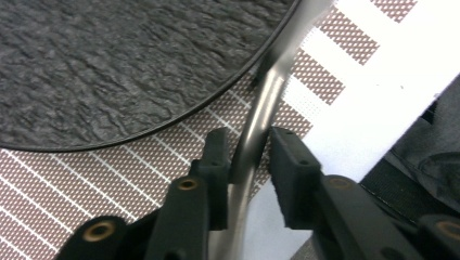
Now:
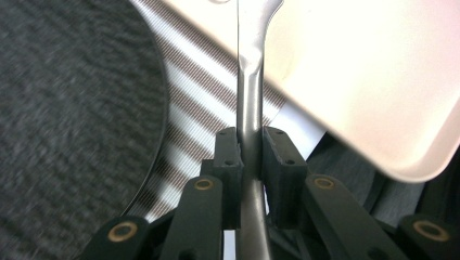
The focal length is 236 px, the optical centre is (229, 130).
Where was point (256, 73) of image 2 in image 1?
moved
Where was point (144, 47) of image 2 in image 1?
out of view
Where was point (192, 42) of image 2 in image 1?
out of view
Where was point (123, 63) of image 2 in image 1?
out of view
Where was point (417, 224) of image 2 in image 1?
on the gripper
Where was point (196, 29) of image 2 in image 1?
out of view
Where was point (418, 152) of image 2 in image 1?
out of view
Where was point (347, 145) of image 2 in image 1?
out of view
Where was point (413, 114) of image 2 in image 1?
out of view
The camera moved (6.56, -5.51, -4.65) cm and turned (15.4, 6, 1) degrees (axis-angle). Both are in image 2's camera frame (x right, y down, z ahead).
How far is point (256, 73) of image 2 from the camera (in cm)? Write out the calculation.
In image 1: it moved, so can't triangulate
Depth ≈ 9.2 cm
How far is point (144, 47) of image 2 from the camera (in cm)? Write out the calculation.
In image 1: out of view, so can't triangulate
Depth ≈ 15.2 cm
